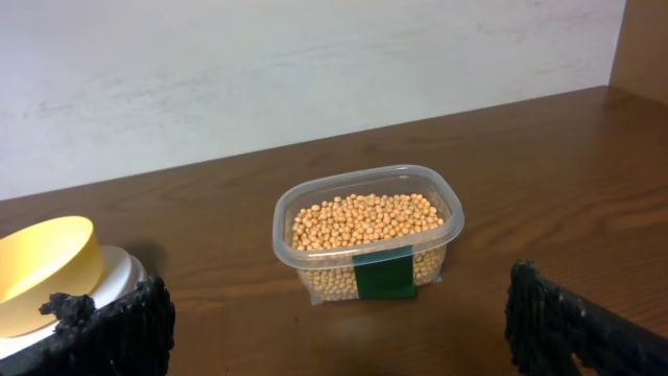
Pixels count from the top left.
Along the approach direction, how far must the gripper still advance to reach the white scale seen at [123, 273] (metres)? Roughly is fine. Something like 0.19 m.
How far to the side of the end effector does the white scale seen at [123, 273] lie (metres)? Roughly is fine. Maybe 0.20 m left.
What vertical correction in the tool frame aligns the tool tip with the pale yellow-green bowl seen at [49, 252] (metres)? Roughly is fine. The gripper should go 0.13 m down.
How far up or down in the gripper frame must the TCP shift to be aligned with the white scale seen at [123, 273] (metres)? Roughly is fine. Move the gripper 0.14 m down.
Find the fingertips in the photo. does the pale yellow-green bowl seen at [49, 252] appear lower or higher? The pale yellow-green bowl seen at [49, 252] is higher in the photo.
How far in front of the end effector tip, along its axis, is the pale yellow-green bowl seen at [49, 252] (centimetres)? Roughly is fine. About 21 cm.
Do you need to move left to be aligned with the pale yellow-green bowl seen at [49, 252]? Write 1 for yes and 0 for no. 1
